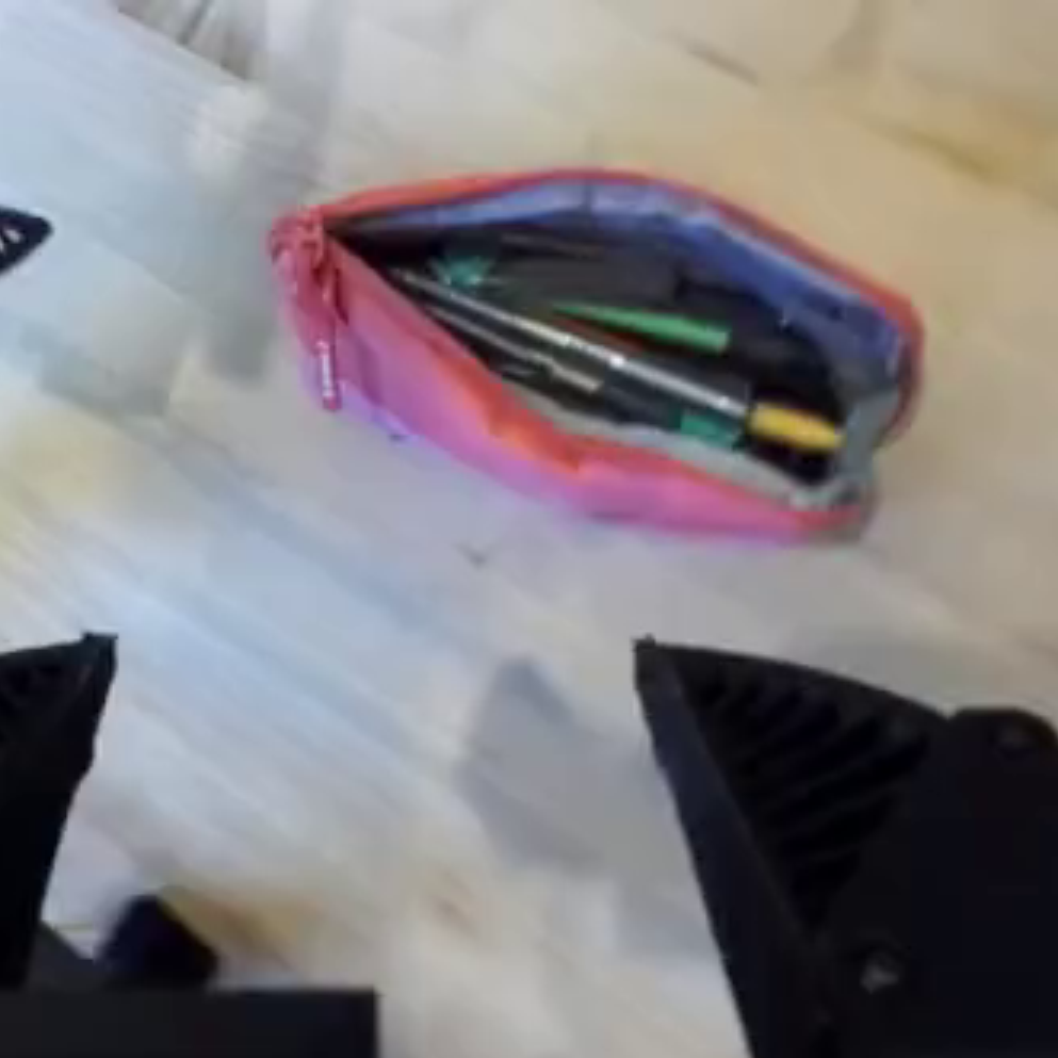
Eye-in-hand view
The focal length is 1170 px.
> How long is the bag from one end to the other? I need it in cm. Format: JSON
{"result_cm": 21.9}
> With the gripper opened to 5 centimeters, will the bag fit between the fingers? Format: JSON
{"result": false}
